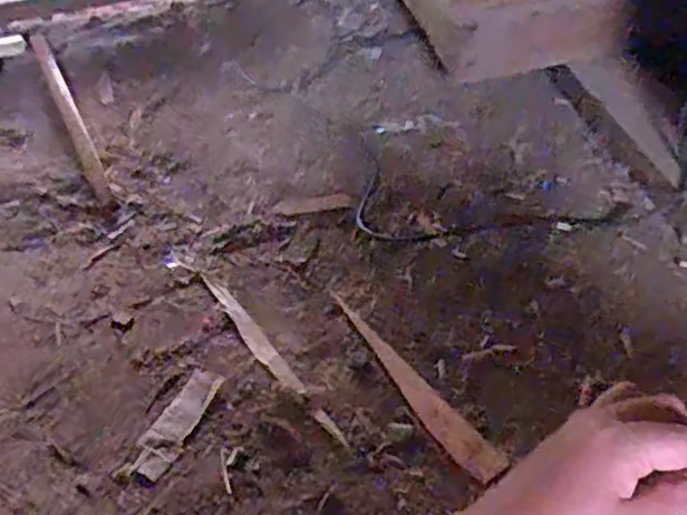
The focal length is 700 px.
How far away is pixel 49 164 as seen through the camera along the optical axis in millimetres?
1291

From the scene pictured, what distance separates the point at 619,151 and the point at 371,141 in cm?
37.4

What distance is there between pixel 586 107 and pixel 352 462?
2.142ft

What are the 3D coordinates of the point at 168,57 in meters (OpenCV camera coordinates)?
(-0.366, -0.420, 1.476)

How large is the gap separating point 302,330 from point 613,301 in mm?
384

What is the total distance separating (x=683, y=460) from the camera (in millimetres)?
365

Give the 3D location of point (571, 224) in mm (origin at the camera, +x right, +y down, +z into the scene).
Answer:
(315, -45, 973)

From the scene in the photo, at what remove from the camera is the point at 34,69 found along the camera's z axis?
4.372 ft

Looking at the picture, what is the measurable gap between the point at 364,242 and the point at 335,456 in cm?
33.1

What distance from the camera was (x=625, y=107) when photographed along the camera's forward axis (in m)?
1.043

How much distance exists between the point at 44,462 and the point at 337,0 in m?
0.987

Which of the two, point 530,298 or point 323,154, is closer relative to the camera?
point 530,298

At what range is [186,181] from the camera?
1.149 metres

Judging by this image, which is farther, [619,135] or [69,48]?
[69,48]

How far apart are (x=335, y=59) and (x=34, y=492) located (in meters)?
0.883

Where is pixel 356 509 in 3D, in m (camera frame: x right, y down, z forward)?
(0.013, 0.265, 0.739)

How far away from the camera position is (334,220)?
3.396 feet

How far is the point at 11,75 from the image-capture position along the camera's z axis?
132.5 cm

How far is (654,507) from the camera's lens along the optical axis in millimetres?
366

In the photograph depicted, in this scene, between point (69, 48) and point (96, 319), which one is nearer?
point (96, 319)

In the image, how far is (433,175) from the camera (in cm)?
107.1

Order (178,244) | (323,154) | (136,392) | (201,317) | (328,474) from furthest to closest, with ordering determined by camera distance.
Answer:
(323,154) → (178,244) → (201,317) → (136,392) → (328,474)

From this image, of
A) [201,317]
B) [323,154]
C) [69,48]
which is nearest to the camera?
[201,317]
